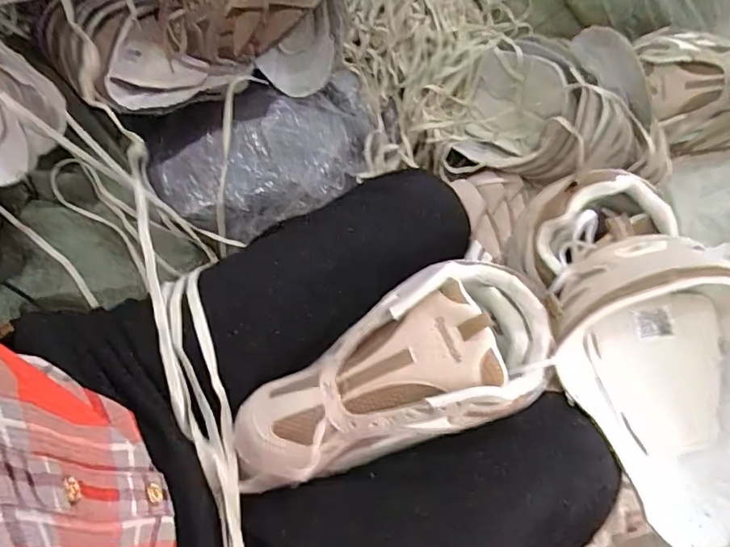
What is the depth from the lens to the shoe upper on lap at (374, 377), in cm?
37.9
